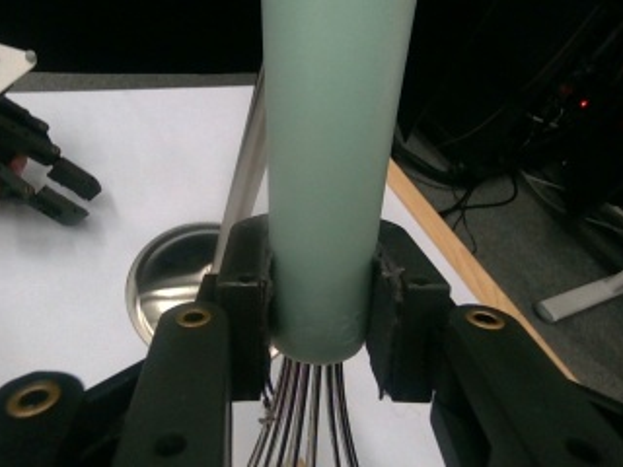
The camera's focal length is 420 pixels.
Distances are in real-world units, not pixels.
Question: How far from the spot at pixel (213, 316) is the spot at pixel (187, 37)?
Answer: The estimated distance from the spot at pixel (213, 316) to the spot at pixel (187, 37) is 151 centimeters.

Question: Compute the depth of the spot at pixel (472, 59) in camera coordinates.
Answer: The camera sees the spot at pixel (472, 59) at a depth of 153 centimeters.

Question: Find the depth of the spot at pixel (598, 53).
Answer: The distance between the camera and the spot at pixel (598, 53) comes out to 169 centimeters.

